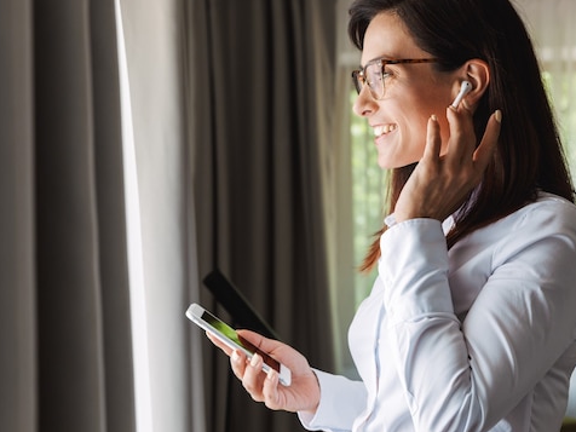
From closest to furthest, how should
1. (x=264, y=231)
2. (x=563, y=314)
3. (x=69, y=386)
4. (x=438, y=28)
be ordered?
(x=69, y=386) < (x=563, y=314) < (x=438, y=28) < (x=264, y=231)

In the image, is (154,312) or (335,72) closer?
(154,312)

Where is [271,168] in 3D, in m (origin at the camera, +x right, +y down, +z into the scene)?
(-0.07, -0.20, 3.72)

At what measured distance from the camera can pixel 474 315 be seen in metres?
0.96

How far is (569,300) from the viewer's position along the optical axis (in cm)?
96

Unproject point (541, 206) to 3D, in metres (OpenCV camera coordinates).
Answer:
(0.30, -0.01, 1.04)

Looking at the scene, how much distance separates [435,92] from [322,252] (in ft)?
8.14

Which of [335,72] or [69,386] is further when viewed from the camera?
[335,72]

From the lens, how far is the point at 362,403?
1.41m

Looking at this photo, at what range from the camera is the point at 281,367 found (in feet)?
4.64

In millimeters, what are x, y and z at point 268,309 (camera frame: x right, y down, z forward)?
(-84, 392, 3686)

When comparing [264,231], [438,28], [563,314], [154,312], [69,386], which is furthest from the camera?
[264,231]

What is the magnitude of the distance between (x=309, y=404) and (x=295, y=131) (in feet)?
7.75

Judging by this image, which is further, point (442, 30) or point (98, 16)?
point (442, 30)

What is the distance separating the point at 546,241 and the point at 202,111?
108 inches

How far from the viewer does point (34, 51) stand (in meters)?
0.84

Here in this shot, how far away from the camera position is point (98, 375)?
32.3 inches

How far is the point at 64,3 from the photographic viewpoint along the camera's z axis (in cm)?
84

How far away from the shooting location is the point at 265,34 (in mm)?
3698

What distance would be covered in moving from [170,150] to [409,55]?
84 centimetres

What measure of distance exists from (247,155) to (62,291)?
9.62 feet

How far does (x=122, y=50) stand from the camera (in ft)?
5.35

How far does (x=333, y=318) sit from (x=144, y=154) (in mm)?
1935
